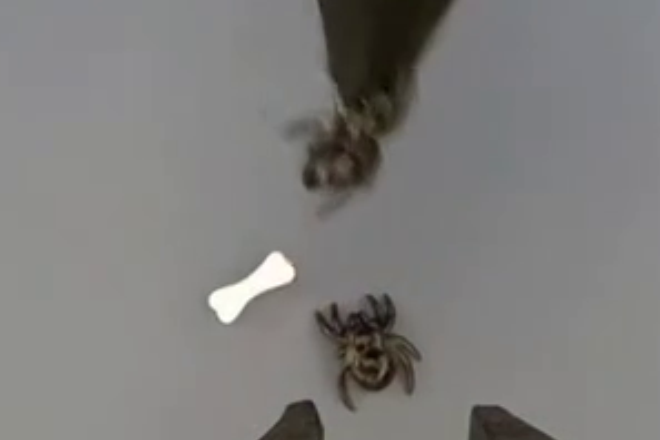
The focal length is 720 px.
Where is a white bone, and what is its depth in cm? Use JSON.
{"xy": [274, 274], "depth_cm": 20.6}
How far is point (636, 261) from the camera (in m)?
0.214
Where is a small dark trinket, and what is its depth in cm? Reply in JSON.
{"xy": [378, 354], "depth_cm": 20.1}
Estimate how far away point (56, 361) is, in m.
0.196
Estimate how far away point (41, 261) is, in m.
0.203
